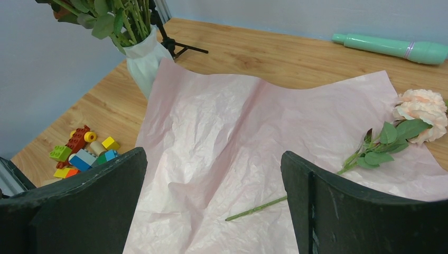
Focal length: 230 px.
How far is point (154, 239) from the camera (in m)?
0.38
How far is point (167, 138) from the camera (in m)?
0.41
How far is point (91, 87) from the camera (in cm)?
77.4
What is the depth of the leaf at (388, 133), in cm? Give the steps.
True size ≈ 3.5 cm
Edges: (385, 144), (392, 125)
Apparent size = √((392 - 385)² + (144 - 125)²) = 20 px
Depth = focal length × true size / apparent size = 230 × 3.5 / 20 = 40.2 cm
